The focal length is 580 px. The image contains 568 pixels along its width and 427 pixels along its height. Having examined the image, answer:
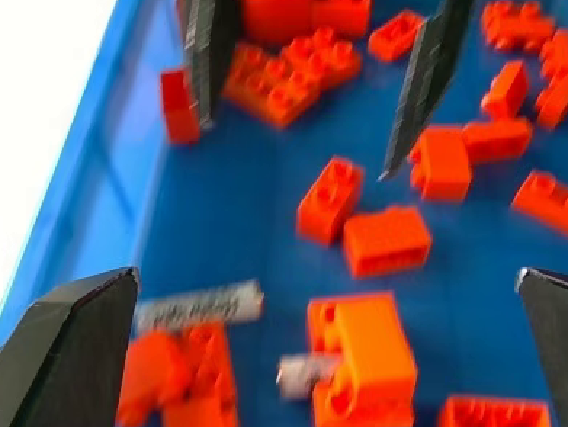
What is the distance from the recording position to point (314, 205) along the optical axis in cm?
23.0

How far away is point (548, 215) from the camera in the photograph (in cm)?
24.1

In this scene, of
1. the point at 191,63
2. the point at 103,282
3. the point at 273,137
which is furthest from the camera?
the point at 273,137

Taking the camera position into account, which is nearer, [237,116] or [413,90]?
[413,90]

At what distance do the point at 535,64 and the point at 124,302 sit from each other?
0.280 meters

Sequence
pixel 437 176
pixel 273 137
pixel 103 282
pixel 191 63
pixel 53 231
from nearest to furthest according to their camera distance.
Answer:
1. pixel 103 282
2. pixel 53 231
3. pixel 191 63
4. pixel 437 176
5. pixel 273 137

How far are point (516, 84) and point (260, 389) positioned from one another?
0.623ft

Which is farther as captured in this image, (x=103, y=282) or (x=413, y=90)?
(x=413, y=90)

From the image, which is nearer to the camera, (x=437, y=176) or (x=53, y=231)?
(x=53, y=231)

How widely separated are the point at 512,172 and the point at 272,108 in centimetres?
11.3

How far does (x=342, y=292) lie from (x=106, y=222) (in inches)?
3.60

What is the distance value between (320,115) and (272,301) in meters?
0.105

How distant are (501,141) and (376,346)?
0.132 metres

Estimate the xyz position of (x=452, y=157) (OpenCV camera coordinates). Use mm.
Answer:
(71, -23, 247)

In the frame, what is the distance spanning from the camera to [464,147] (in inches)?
9.84

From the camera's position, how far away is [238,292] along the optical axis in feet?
0.684

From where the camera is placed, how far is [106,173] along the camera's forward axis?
20.7cm

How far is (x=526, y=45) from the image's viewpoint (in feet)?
1.020

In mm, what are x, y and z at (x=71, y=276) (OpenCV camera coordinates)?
(-66, 20, 178)

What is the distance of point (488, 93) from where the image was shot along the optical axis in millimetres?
279

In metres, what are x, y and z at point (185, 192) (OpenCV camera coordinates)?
(-0.043, -0.009, 0.253)

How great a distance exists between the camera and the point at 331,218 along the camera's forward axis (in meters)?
0.227

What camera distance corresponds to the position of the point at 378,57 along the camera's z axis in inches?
12.13
